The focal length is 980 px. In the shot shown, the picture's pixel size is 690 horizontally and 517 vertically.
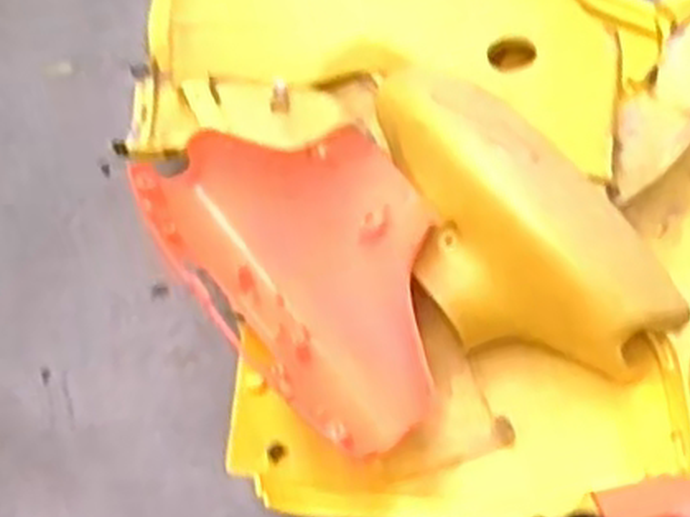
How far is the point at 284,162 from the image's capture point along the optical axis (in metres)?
0.787

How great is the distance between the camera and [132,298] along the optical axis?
963mm

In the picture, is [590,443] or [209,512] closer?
[590,443]

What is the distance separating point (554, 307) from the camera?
695 mm

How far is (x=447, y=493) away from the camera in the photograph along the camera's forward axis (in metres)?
0.732

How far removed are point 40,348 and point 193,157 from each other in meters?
0.266

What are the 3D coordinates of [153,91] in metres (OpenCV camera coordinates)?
(-0.166, -0.148, 0.960)

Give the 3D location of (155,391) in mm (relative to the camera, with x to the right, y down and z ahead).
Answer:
(-165, 122, 917)

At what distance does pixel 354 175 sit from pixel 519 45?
8.15 inches

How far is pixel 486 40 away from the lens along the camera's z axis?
881 mm

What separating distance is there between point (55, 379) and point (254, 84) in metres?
0.323

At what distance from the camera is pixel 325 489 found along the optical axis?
74.0 cm

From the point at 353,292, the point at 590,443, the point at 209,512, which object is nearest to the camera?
the point at 590,443

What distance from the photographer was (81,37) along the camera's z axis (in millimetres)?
1138

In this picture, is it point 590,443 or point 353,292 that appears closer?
point 590,443

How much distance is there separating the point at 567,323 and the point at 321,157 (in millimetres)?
223

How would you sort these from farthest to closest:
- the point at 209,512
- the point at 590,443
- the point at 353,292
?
the point at 209,512 > the point at 353,292 > the point at 590,443

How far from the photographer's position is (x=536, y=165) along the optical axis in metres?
0.718

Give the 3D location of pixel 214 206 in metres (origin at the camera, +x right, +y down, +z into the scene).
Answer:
(-0.098, -0.038, 0.813)

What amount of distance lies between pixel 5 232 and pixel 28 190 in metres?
0.050

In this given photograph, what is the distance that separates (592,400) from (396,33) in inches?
14.89

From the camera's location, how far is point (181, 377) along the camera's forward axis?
919mm

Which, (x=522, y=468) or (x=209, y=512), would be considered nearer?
(x=522, y=468)
